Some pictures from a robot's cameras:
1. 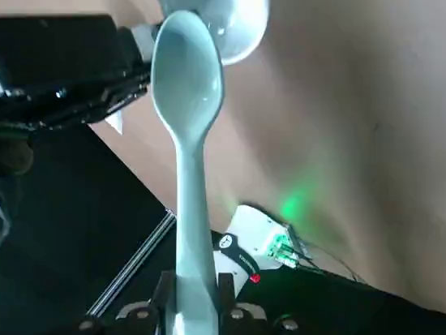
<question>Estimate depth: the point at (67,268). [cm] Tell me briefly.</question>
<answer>It's 124.9 cm away.</answer>
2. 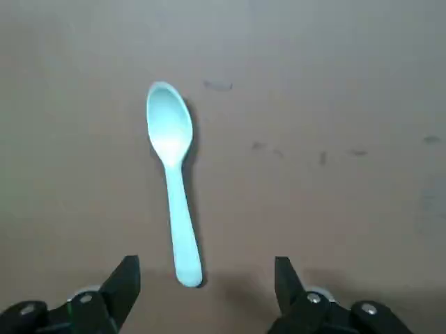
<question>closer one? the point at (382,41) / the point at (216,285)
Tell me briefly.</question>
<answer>The point at (382,41).</answer>
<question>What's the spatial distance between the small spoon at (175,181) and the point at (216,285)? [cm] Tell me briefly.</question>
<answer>8.9 cm</answer>
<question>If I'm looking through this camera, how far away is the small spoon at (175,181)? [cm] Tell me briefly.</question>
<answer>Around 19.4 cm.</answer>
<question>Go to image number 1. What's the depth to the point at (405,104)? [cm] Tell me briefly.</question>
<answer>36.2 cm from the camera.</answer>
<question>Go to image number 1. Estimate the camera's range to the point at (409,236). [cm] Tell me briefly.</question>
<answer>It's about 53.9 cm away.</answer>
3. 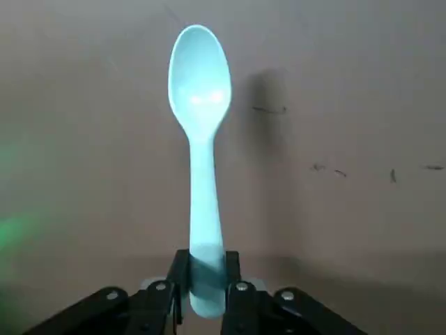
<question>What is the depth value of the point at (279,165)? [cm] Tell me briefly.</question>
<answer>Around 17.9 cm.</answer>
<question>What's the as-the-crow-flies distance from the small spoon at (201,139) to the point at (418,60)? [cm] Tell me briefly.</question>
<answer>11.4 cm</answer>
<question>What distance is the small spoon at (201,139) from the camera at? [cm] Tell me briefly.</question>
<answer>The depth is 13.9 cm.</answer>
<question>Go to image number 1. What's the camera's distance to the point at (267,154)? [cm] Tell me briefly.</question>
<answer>Maybe 60.0 cm.</answer>
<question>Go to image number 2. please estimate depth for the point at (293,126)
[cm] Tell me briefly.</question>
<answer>Estimated at 16.5 cm.</answer>
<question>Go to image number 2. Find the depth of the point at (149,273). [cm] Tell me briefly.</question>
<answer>23.2 cm or so.</answer>
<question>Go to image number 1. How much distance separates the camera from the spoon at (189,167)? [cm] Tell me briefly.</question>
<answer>15.7 cm, roughly.</answer>
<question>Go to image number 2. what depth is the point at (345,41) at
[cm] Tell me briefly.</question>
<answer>14.5 cm.</answer>
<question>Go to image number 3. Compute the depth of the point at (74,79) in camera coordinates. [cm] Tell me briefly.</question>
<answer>It's roughly 22.6 cm from the lens.</answer>
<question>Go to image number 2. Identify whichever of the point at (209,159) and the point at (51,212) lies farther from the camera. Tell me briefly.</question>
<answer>The point at (51,212), by depth.</answer>
